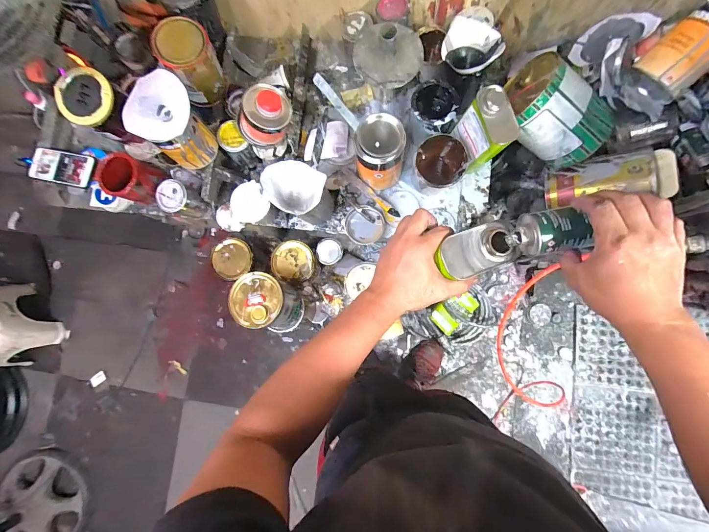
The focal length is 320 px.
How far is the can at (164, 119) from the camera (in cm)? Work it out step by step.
Endpoints: (130, 93), (218, 151)
True span ≈ 21.8 cm
Apparent span = √((218 − 130)² + (151 − 93)²) = 105 px
Depth = focal length × true span ÷ apparent span = 320 × 21.8 ÷ 105 = 66.4 cm
